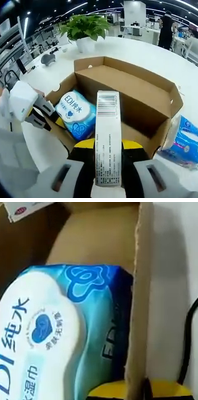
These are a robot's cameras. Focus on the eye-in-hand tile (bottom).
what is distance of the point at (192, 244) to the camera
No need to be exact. 155 mm or so.
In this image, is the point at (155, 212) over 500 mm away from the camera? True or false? false
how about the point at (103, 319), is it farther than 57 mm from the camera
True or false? true
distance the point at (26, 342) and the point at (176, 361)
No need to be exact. approx 102 mm
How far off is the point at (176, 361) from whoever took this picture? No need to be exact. Close to 114 mm.
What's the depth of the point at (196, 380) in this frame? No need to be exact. Depth: 102 mm.
